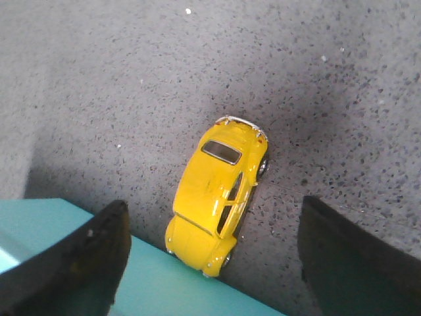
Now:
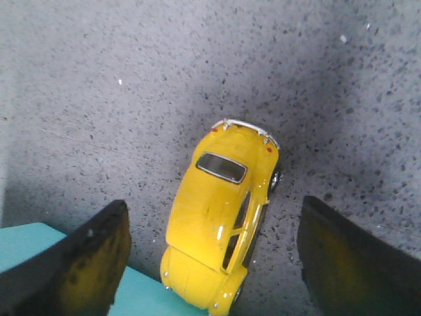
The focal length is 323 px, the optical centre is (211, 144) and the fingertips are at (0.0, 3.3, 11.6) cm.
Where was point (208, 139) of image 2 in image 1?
[212, 130]
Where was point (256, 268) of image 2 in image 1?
[243, 239]
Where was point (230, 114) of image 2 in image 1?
[231, 112]
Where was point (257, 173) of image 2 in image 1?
[249, 158]
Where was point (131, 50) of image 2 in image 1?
[152, 55]
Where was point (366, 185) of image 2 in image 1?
[333, 173]
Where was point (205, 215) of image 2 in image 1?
[205, 187]
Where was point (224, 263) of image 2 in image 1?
[218, 228]
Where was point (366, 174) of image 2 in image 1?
[334, 165]
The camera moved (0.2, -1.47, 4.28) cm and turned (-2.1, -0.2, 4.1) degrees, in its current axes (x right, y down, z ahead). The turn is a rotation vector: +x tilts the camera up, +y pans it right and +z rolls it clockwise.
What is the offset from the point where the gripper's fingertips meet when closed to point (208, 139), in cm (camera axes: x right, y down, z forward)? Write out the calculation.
Match in image 1: (212, 130)
Lens distortion: small
With the camera's turn undone = (212, 130) rotated by (2.1, 0.2, -4.1) degrees = (212, 118)
Parallax in y = 118 − 139 = -21 px
Pixels from centre = 118 − 144 = -26 px
Depth = (focal length × move down − pixels from centre × move ahead) ÷ parallax = (323 × (-1.47) − (-26) × 4.28) ÷ (-21) = (-474.81 − (-111.28)) ÷ (-21) = -363.53 ÷ (-21) = 17.3 cm
Right of the camera = (x − centre x) × depth ÷ focal length = (208 − 211) × 17.3 ÷ 323 = -0.2 cm
Down from the camera = (y − centre y) × depth ÷ focal length = (139 − 144) × 17.3 ÷ 323 = -0.3 cm
Offset = (right, down, depth) − fingertips = (-0.2, -0.3, 17.3) − (0.0, 3.3, 11.6) = (-0.2, -3.6, 5.7) cm
Between the fingers? no
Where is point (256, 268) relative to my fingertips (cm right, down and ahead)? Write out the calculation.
Match in image 1: (243, 239)
Lens distortion: small
With the camera's turn undone = (243, 239) rotated by (2.1, 0.2, -4.1) degrees = (250, 224)
Parallax in y = 224 − 268 = -44 px
Pixels from centre = 224 − 144 = 80 px
Depth = (focal length × move down − pixels from centre × move ahead) ÷ parallax = (323 × (-1.47) − 80 × 4.28) ÷ (-44) = (-474.81 − 342.4) ÷ (-44) = -817.21 ÷ (-44) = 18.6 cm
Right of the camera = (x − centre x) × depth ÷ focal length = (256 − 211) × 18.6 ÷ 323 = 2.6 cm
Down from the camera = (y − centre y) × depth ÷ focal length = (268 − 144) × 18.6 ÷ 323 = 7.1 cm
Offset = (right, down, depth) − fingertips = (2.6, 7.1, 18.6) − (0.0, 3.3, 11.6) = (2.6, 3.8, 7.0) cm
Between the fingers? no
